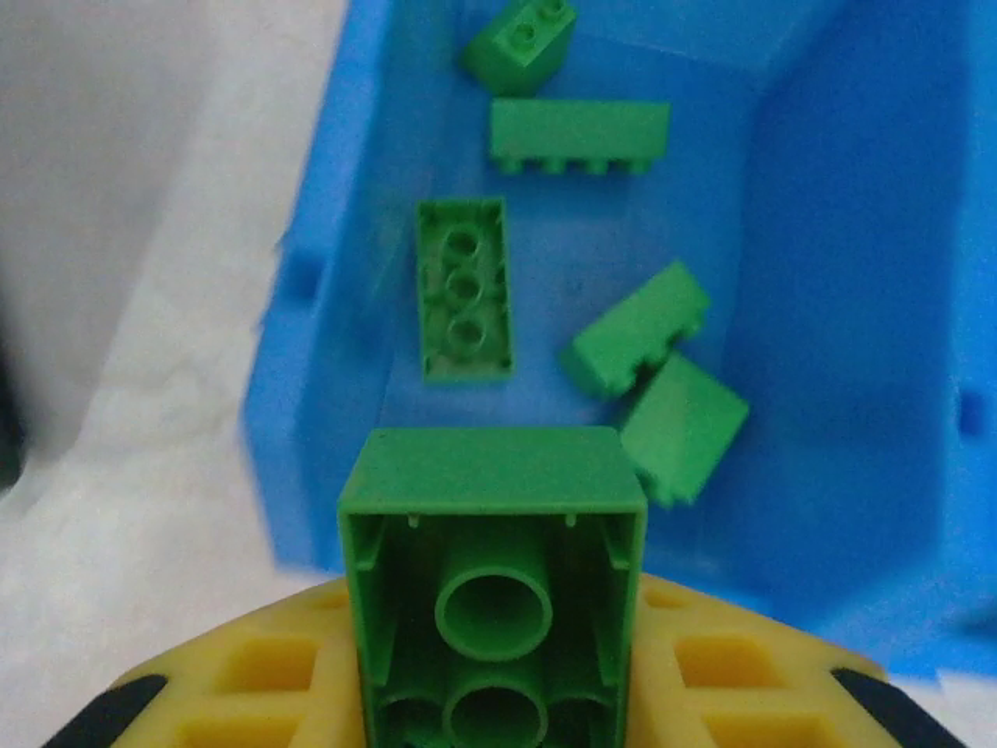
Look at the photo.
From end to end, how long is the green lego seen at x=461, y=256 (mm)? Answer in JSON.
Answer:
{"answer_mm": 64}
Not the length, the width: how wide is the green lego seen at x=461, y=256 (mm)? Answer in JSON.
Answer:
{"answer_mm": 32}
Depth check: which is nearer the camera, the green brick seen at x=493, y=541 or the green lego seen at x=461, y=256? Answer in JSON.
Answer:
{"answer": "green brick"}
